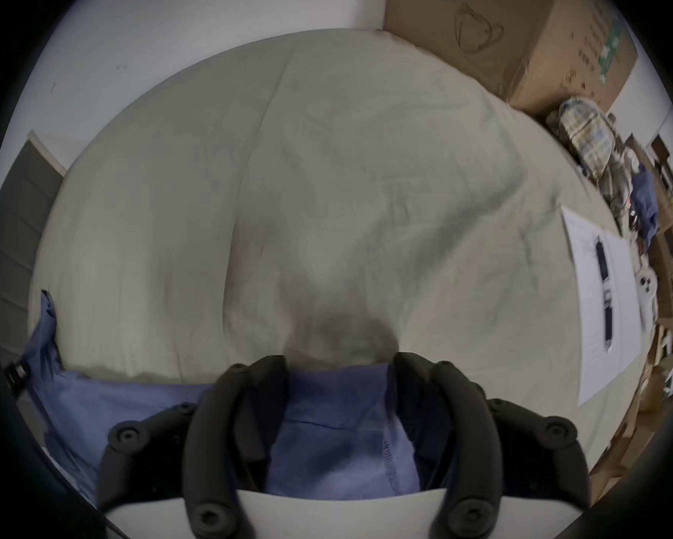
Q1. Say how far the surface at (265, 411) is from the surface at (306, 184). A rough figure will do. Reply in plain English.
A1. Taking depth into account, the surface at (265, 411) and the surface at (306, 184) are 13 cm apart.

Q2. Depth estimate for the surface at (368, 102), please. A rough figure will do. Reply in plain English.
A2. The surface at (368, 102) appears at a camera distance of 16 cm.

Q3. Nearer to camera: the surface at (256, 364), or the surface at (306, 184)? Reply in plain English.
A3. The nearer to the camera, of the surface at (256, 364) and the surface at (306, 184), is the surface at (256, 364).

Q4. Estimate how far from the lens the surface at (327, 278) is. A rough figure will do. Reply in plain English.
A4. Seen from the camera, the surface at (327, 278) lies at a depth of 11 cm.

Q5. Quick sanity check: the surface at (221, 134) more than 7 cm out from the camera? Reply YES or NO.
A5. YES.

Q6. Which one is more distant from the lens: the surface at (264, 313) or the surface at (265, 411)? Reply in plain English.
A6. Between the surface at (265, 411) and the surface at (264, 313), the one that lies farther from the camera is the surface at (264, 313).

Q7. Roughly how far is the surface at (264, 313) from the surface at (221, 134) in the actual scene? A rough figure will do. Reply in plain English.
A7. Measured point to point, the surface at (264, 313) and the surface at (221, 134) are 17 cm apart.

